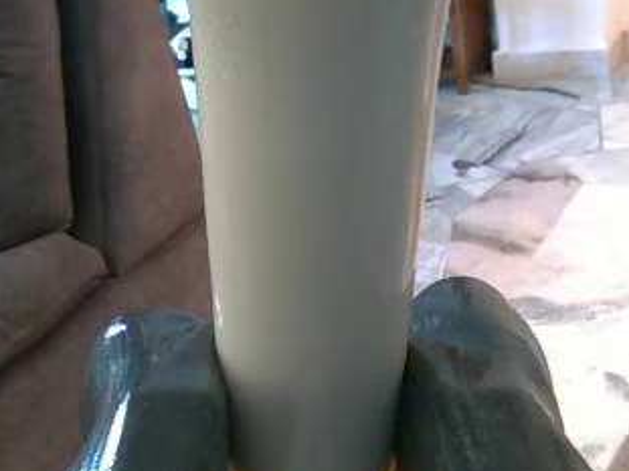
Determine the distance from the spot at pixel (280, 417) to the spot at pixel (102, 312). (in mm) Just the number. 809
What's the depth to the spot at pixel (102, 312), in mm? Just the number. 857
Depth estimate for the spot at pixel (383, 415), please. (in mm) Just the number. 84
Out of the spot at pixel (205, 45) and the spot at pixel (148, 298), which one is the farther away? spot at pixel (148, 298)
What's the camera depth reading for the spot at pixel (272, 152), in mm? Just the number. 70
Need depth of the spot at pixel (25, 237) from the camera. (in mm) Just the number. 832
